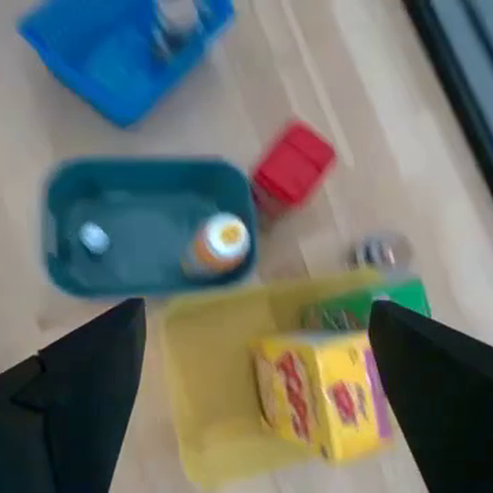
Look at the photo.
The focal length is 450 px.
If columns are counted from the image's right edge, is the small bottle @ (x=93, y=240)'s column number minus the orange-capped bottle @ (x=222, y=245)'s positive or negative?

positive

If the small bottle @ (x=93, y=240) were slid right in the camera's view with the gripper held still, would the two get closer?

yes

